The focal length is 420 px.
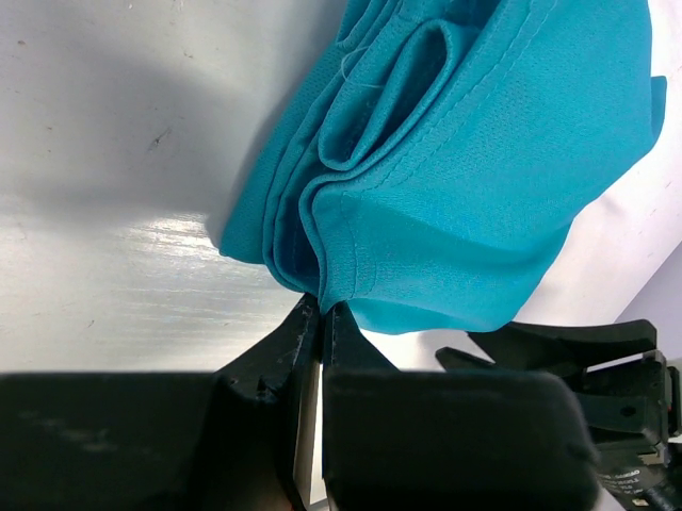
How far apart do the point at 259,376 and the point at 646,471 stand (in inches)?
10.49

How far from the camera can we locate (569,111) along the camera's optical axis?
0.166 meters

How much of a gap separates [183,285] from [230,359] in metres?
0.056

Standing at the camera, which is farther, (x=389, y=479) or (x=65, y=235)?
(x=65, y=235)

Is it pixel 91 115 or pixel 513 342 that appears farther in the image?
pixel 513 342

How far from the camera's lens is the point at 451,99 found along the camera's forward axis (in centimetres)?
13.1

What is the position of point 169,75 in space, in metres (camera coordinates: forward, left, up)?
(0.116, 0.048, 0.051)

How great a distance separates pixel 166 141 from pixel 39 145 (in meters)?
0.032

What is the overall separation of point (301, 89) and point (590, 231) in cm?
36.2

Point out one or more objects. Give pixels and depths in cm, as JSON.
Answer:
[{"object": "t-shirt", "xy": [469, 160], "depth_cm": 15.8}]

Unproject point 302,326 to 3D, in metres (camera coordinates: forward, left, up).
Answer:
(0.110, 0.010, -0.018)

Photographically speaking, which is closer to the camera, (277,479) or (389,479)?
(389,479)

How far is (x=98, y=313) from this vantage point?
0.146m

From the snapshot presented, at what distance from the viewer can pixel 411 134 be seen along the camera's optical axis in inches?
5.27

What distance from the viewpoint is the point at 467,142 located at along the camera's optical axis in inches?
5.96

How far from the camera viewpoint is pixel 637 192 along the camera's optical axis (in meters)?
0.408

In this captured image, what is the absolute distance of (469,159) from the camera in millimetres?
158

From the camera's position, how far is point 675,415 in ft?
0.738
